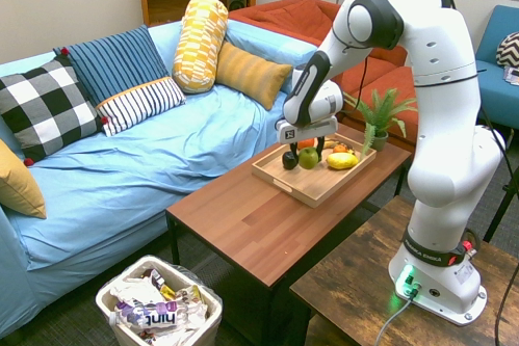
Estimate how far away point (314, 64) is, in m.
1.01
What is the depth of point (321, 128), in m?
1.33
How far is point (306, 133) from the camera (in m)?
1.32
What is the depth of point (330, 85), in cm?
116.1
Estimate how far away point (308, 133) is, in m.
1.33
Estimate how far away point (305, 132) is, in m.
1.32
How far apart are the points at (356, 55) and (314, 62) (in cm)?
10.1
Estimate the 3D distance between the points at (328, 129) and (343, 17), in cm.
46.8
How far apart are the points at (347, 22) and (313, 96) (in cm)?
20.7
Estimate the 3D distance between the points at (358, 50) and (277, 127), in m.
0.41
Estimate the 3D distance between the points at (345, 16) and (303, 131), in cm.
46.3
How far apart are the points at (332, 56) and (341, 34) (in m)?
0.06
